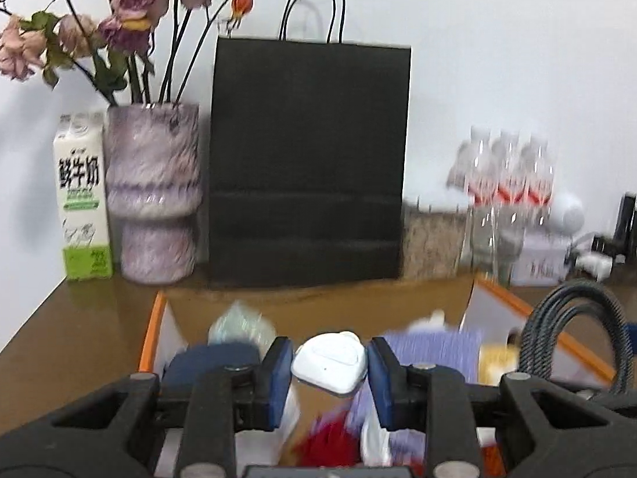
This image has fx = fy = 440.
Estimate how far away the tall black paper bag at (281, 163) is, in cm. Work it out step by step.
Real size ~ 24.7 cm
Edges: (209, 160), (403, 170)
Apparent size = sqrt((403 - 209)**2 + (170 - 160)**2) = 194 px
Distance from the camera = focal length * real size / apparent size = 440 * 24.7 / 194 = 56.0 cm
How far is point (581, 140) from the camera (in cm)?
71.3
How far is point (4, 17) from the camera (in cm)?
49.3
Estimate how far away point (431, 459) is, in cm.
6.5
